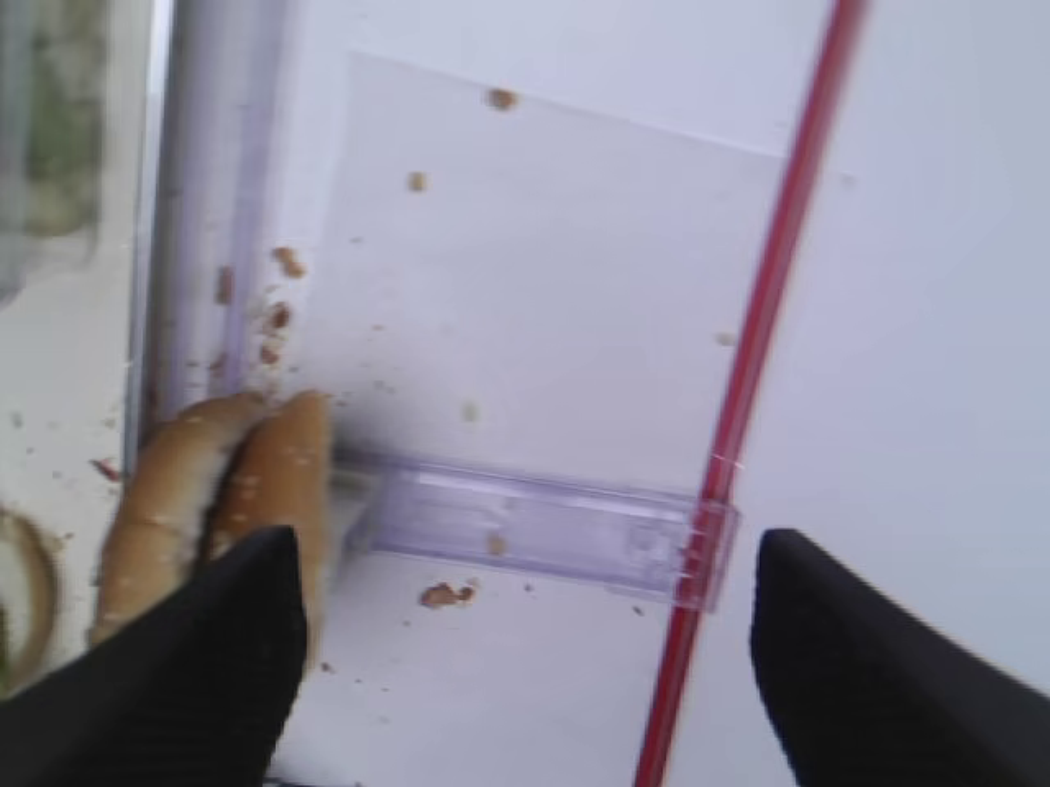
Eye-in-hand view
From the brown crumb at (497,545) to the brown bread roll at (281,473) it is 0.100 m.
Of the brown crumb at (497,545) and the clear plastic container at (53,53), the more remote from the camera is the brown crumb.
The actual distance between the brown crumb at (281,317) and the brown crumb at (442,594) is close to 0.110 m.
